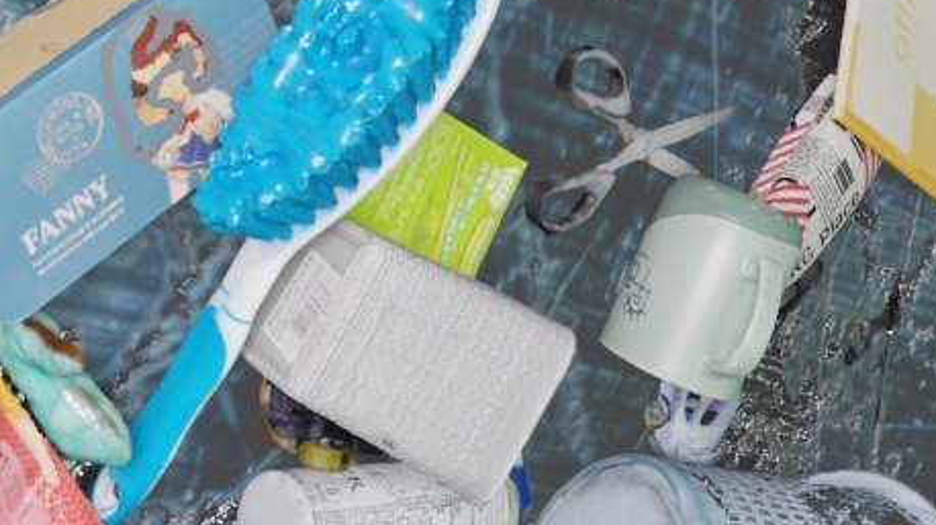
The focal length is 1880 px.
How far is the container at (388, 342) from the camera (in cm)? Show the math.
Edges: (274, 285), (536, 427)
Physical size ≈ 13.4 cm
Size in the image = sqrt((536 - 274)^2 + (427 - 285)^2) = 298 px
Depth = focal length * physical size / size in the image = 1880 * 13.4 / 298 = 84.5 cm
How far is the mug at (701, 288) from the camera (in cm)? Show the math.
Edges: (744, 193), (662, 381)
Physical size ≈ 11.2 cm
Size in the image = sqrt((744 - 662)^2 + (381 - 193)^2) = 205 px
Depth = focal length * physical size / size in the image = 1880 * 11.2 / 205 = 102.7 cm
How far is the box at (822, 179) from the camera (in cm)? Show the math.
Edges: (836, 75), (793, 283)
Physical size ≈ 12.7 cm
Size in the image = sqrt((836 - 793)^2 + (283 - 75)^2) = 212 px
Depth = focal length * physical size / size in the image = 1880 * 12.7 / 212 = 112.6 cm
